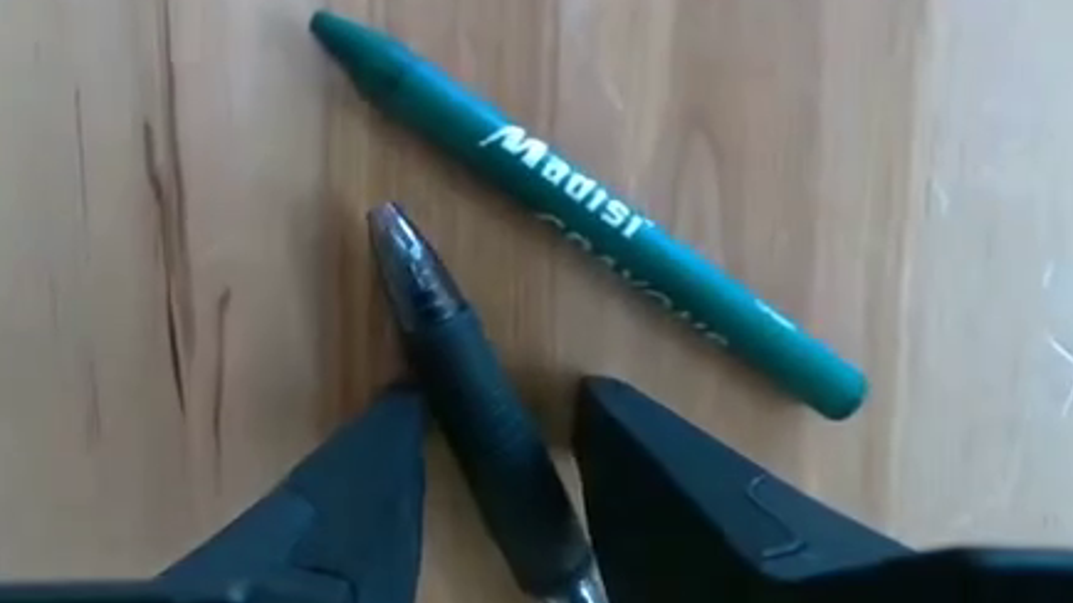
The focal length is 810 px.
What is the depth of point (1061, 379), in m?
0.100
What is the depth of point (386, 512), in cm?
7.1
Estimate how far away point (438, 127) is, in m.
0.089
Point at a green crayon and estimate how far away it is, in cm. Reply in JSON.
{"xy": [582, 213], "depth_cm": 9.1}
